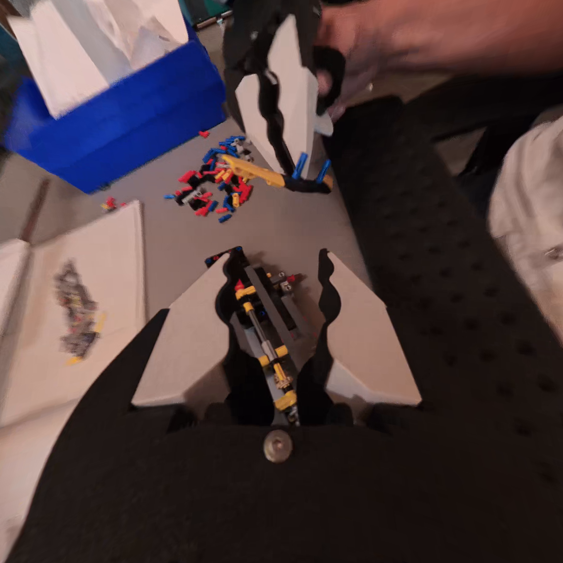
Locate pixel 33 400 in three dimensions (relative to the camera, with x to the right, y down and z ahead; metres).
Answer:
(-0.276, 0.133, 0.263)

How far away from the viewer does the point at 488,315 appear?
16.8 cm

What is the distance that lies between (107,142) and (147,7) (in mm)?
216

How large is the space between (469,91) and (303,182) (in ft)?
1.015

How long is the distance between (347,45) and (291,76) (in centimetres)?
7.5

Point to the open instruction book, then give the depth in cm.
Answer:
[91,289], 30.8 cm

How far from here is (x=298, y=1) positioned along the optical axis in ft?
0.490

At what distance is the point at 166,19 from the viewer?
0.359 meters

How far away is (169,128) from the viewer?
35.7 cm

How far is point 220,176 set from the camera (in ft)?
1.063

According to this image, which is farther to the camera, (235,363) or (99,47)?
(99,47)

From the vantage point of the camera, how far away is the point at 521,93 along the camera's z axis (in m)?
0.274

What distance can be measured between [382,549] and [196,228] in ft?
1.034

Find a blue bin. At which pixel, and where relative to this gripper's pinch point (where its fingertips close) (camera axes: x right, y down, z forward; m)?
(122,121), offset (-0.220, -0.206, 0.174)

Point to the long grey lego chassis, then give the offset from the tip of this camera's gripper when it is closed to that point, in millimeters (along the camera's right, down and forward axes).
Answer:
(268, 307), offset (-11, 37, 47)

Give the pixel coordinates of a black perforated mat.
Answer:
(426, 274)

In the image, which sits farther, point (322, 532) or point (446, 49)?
point (446, 49)

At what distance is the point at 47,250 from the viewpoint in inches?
14.39

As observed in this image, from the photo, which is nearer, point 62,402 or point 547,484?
point 547,484

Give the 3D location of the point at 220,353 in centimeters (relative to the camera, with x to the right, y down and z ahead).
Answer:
(-1.9, 2.3, 7.4)

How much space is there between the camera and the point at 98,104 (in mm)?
299
